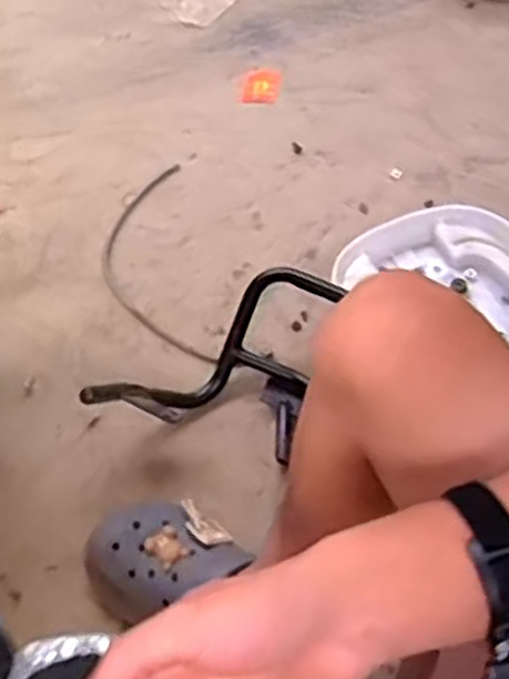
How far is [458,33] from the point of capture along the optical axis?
1.251 meters

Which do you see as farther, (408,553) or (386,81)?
(386,81)

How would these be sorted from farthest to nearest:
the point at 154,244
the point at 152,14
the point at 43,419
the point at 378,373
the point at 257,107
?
the point at 152,14
the point at 257,107
the point at 154,244
the point at 43,419
the point at 378,373

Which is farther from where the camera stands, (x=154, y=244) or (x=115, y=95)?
(x=115, y=95)

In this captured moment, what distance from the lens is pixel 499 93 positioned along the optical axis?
1.190 m

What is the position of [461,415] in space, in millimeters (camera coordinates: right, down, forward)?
(115, 40, 471)

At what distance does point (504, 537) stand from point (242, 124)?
0.884m

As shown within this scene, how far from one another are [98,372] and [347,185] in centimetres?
41.3

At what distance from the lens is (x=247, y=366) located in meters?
0.950

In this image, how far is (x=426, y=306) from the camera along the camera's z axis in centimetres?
48.5

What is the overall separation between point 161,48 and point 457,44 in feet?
1.532

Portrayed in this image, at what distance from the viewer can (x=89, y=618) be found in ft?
2.814

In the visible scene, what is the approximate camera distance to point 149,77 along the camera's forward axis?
122.4 cm

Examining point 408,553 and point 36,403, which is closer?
point 408,553

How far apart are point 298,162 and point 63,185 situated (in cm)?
32.8

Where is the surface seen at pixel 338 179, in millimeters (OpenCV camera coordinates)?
(115, -219, 1104)

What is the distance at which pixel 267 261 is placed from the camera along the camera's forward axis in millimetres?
1036

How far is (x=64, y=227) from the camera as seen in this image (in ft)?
3.559

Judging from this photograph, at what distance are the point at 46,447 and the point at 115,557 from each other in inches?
7.06

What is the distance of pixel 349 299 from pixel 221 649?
0.733 feet

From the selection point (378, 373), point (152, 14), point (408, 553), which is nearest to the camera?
point (408, 553)

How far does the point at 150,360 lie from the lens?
0.986 m

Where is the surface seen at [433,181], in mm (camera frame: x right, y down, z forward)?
(241, -215, 1097)
